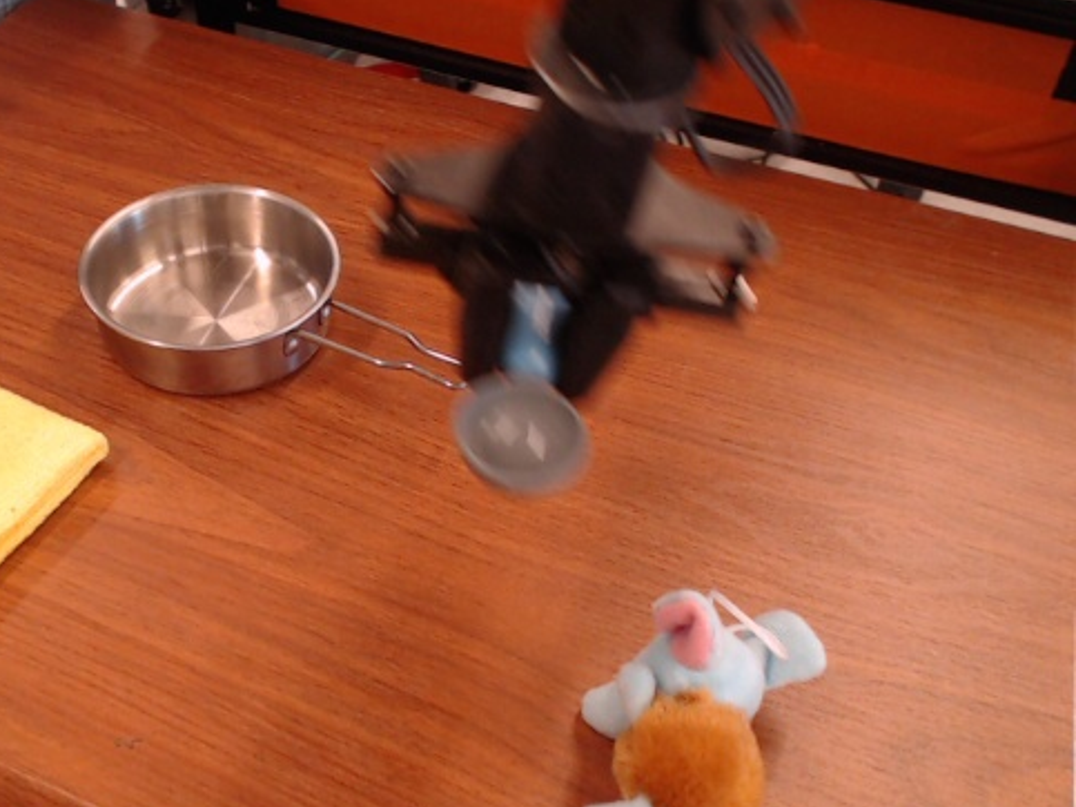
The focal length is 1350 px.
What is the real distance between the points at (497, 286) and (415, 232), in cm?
2.6
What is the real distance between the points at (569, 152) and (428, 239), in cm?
5.2
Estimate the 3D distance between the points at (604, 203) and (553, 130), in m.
0.025
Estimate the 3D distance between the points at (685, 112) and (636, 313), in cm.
6.5
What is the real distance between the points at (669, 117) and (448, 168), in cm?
6.6
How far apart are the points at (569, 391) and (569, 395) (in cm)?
0.2
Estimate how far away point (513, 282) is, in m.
0.349
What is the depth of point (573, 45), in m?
0.301
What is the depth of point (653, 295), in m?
0.347
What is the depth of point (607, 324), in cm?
35.5
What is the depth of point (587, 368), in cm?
37.2
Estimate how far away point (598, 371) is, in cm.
37.2
